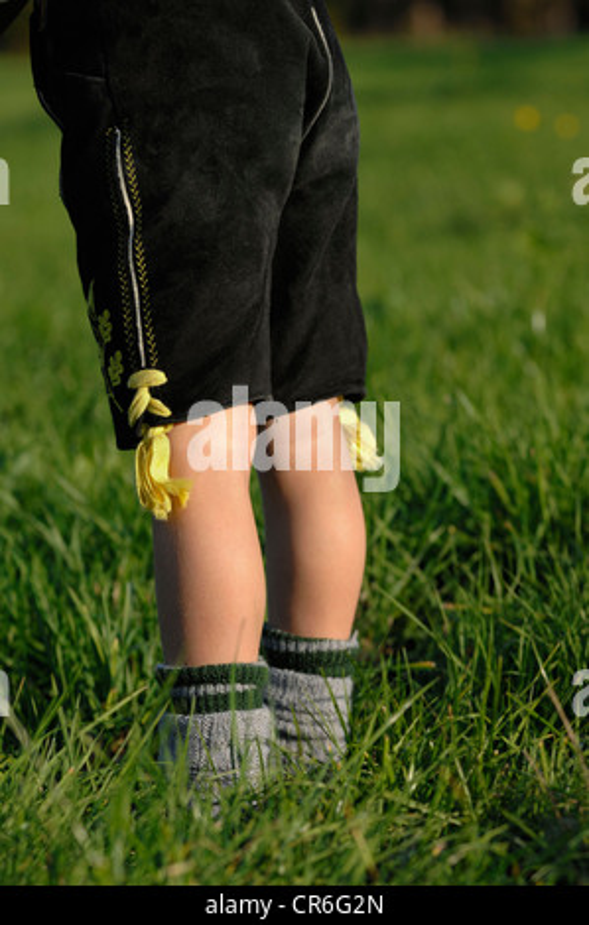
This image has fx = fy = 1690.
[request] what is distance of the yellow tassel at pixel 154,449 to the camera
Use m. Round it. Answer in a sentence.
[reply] The yellow tassel at pixel 154,449 appears at a camera distance of 1.21 meters.
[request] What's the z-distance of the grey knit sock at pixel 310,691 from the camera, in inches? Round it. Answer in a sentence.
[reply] The camera is separated from the grey knit sock at pixel 310,691 by 52 inches.
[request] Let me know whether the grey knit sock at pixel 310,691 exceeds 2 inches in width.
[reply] Yes
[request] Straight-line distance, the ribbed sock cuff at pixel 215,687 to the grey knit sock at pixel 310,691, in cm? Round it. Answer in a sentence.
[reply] Going straight from the ribbed sock cuff at pixel 215,687 to the grey knit sock at pixel 310,691 covers 12 centimeters.
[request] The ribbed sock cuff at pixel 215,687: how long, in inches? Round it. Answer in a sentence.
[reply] The longest side of the ribbed sock cuff at pixel 215,687 is approximately 3 inches.
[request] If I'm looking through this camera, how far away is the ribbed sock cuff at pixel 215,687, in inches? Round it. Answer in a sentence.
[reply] Looking through the camera, the ribbed sock cuff at pixel 215,687 is about 48 inches away.
